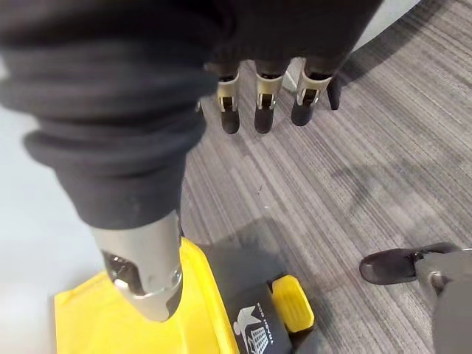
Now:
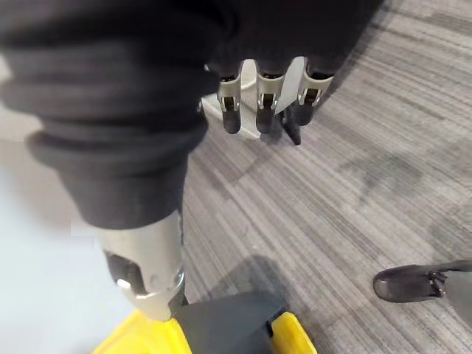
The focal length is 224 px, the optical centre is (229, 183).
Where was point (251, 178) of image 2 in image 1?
[275, 137]
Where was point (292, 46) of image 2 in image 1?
on the gripper
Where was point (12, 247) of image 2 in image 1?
[23, 158]
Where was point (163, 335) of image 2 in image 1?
[188, 255]
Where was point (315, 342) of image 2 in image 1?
[311, 304]
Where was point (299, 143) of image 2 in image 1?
[336, 108]
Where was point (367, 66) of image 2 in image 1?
[430, 36]
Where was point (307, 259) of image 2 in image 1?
[320, 226]
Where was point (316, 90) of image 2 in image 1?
on the gripper
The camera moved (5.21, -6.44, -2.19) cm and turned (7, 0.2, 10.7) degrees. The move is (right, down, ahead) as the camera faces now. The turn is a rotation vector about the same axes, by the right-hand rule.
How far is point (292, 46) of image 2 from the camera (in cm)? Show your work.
In image 1: it moves with the camera, so can't triangulate
Depth by eye ≈ 6.3 cm
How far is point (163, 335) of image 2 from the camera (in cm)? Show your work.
In image 1: (188, 255)
Lens distortion: small
Corrected for the turn = (188, 255) rotated by (-7, -0.2, -10.7) degrees = (203, 293)
Disparity in y = 293 - 335 = -42 px
Pixels from centre = 293 - 183 = 110 px
Depth = (focal length · move down - pixels from centre · move ahead) / disparity = (224 · (-6.44) - 110 · (-2.19)) / (-42) = (-1442.56 - (-240.9)) / (-42) = -1201.66 / (-42) = 28.6 cm
